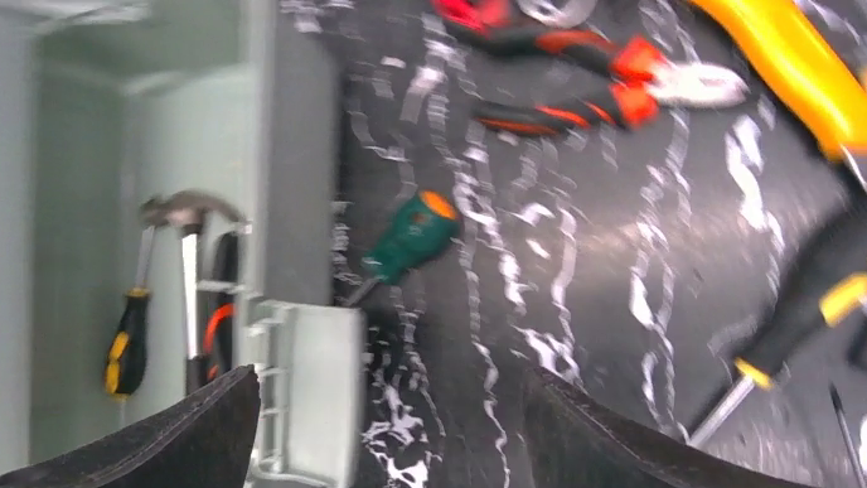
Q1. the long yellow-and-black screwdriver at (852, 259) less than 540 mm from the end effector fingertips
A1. Yes

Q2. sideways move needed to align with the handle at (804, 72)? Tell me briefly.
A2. Maybe 194 mm right.

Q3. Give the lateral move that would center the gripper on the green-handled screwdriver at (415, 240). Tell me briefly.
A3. Roughly 15 mm right.

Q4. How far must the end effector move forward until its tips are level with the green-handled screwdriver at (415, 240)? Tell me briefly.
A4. 151 mm forward.

